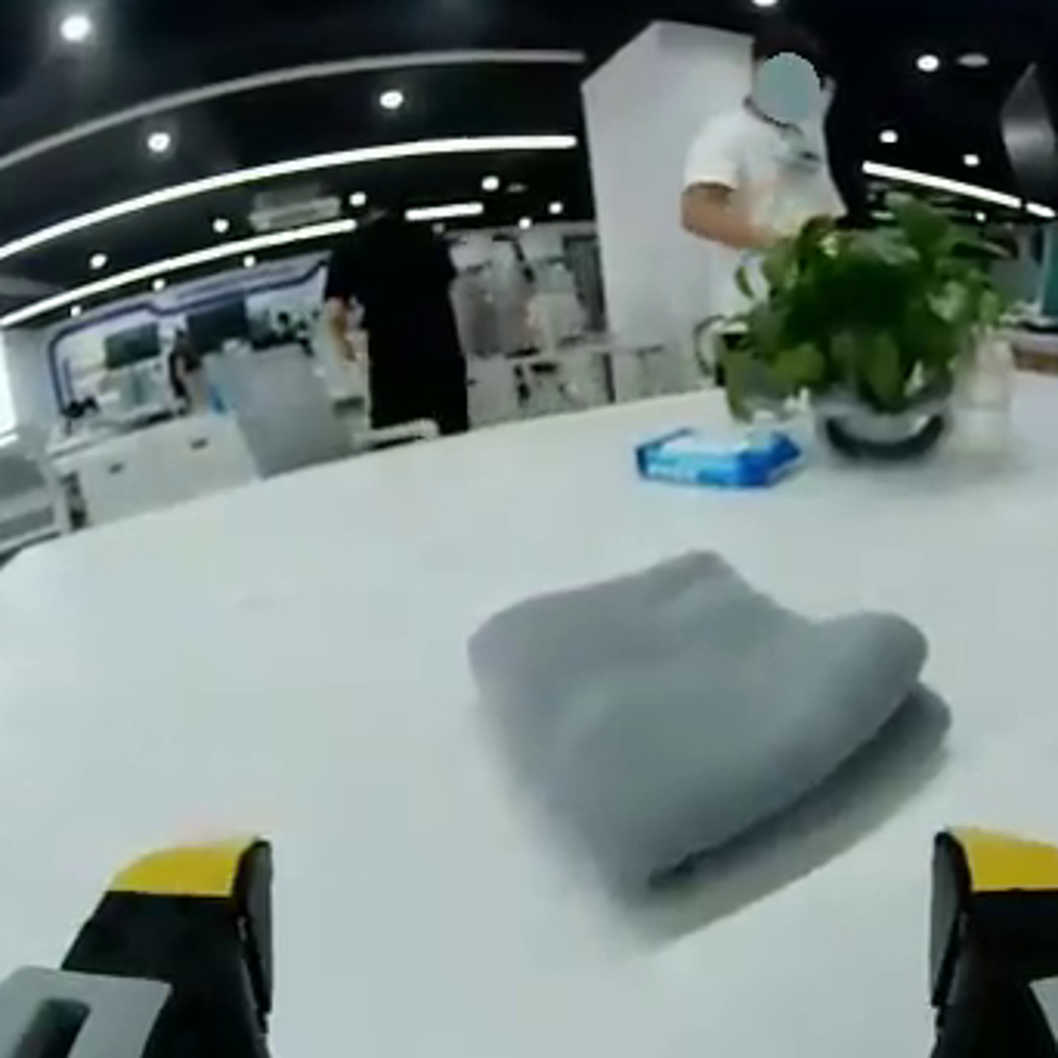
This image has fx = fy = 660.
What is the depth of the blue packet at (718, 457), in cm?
74.0
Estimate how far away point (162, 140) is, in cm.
287.8
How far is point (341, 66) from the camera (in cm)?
281.1
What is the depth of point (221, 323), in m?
4.256
